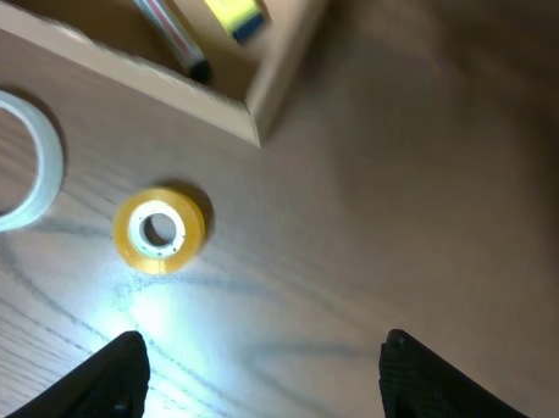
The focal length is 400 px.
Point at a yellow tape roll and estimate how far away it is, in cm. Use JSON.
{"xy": [156, 260], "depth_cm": 25.2}
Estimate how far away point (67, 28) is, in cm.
16.2
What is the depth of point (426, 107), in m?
0.26
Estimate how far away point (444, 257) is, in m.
0.26
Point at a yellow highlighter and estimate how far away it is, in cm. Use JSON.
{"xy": [245, 20], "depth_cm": 24.3}
